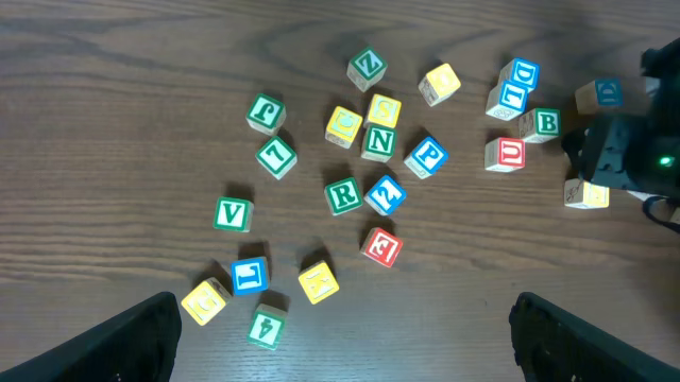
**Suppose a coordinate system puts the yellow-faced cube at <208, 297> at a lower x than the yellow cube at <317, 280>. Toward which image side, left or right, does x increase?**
right

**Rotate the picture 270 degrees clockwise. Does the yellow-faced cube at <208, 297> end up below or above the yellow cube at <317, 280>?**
below

